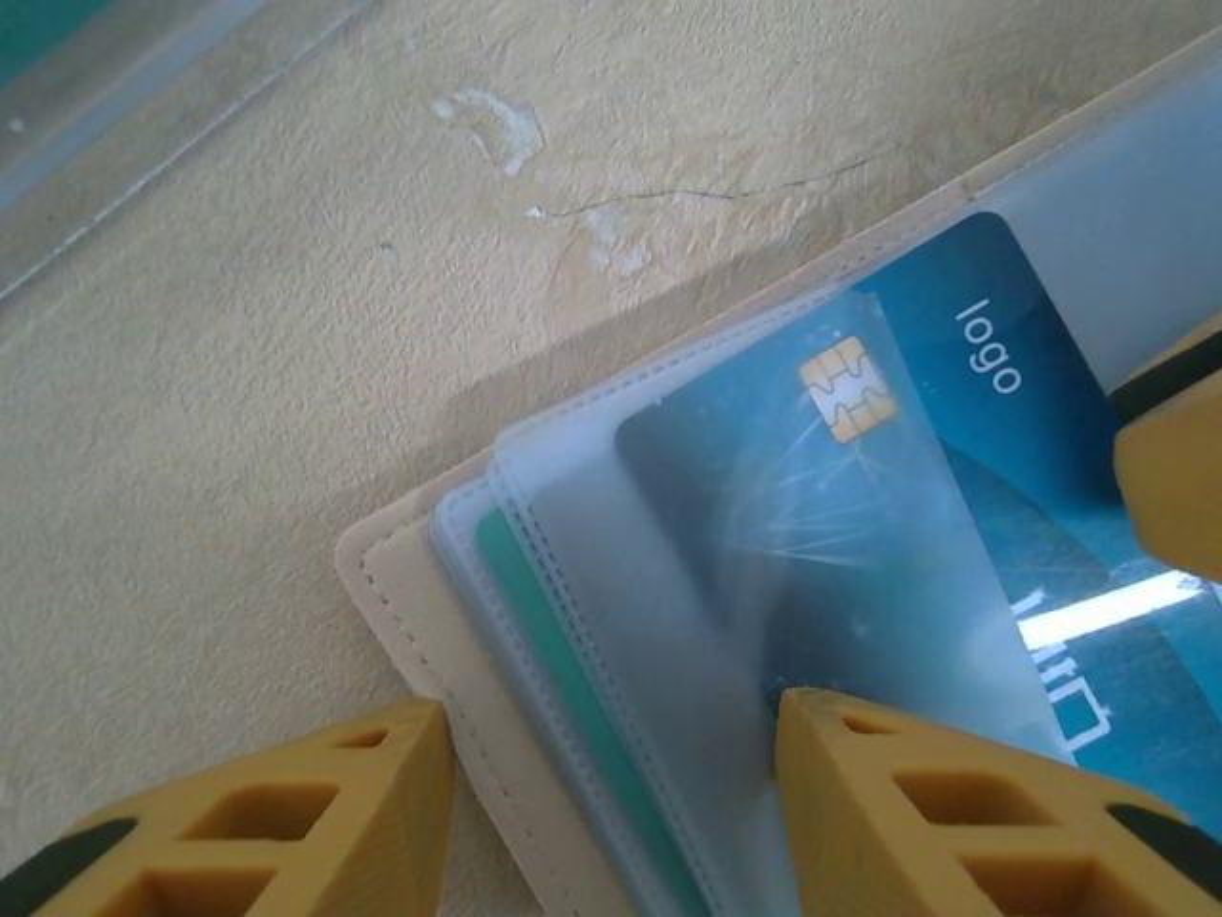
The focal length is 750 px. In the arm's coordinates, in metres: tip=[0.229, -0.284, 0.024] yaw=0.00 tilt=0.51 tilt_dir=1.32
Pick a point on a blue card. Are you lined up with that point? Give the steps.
Blue card: at (856, 493)
Where the gripper would land: (609, 725)
Error right in the picture ≈ 0.029 m
Error up in the picture ≈ 0.030 m
Picture right, in the arm's axes = (cos(yaw), sin(yaw)) = (cos(0.00), sin(0.00)) = (1.000, 0.000)
Picture up, in the arm's axes = (-sin(yaw), cos(yaw)) = (0.000, 1.000)
Move = error right × picture right + error up × picture up = 0.029 × (1.000, 0.000) + 0.030 × (0.000, 1.000) = (0.029, 0.030) m
Target = tip + move = (0.229, -0.284) + (0.029, 0.030) = (0.258, -0.254) m
Distance to move = √(0.029² + 0.030²) = 0.042 m
Lined up (within 0.02 m)? 0.042 ≥ 0.02, so no
